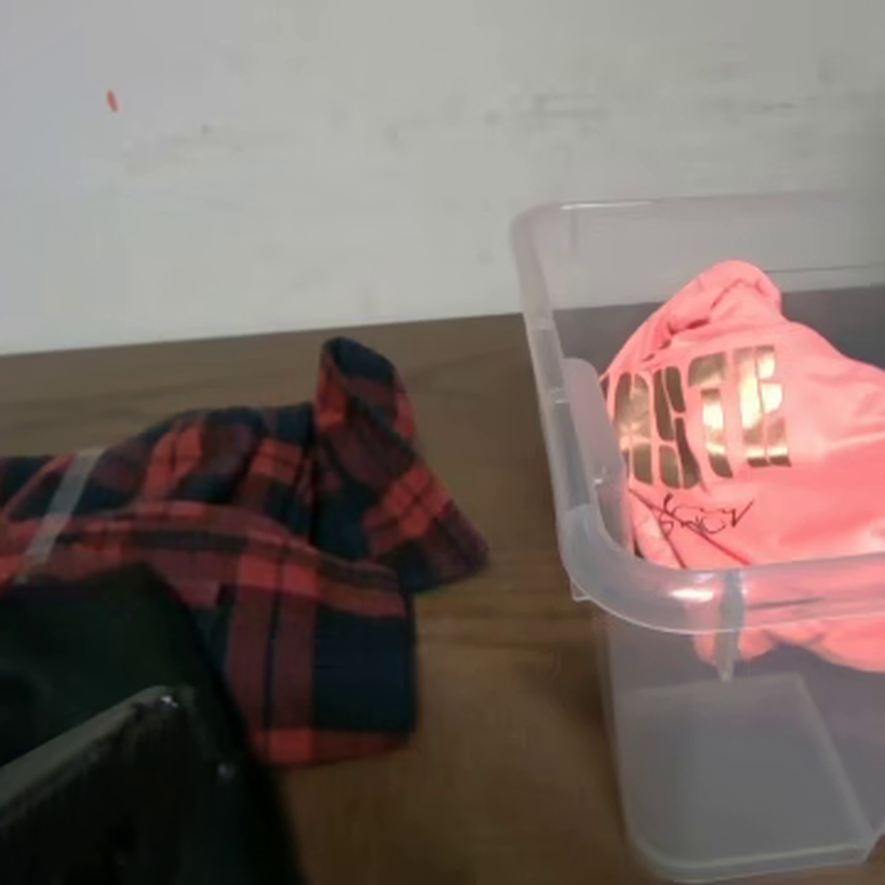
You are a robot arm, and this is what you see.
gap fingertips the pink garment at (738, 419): 0.269 m
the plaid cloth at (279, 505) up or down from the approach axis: down
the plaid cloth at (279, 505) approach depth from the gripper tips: 0.219 m
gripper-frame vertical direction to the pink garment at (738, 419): down
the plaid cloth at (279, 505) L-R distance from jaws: left 0.119 m
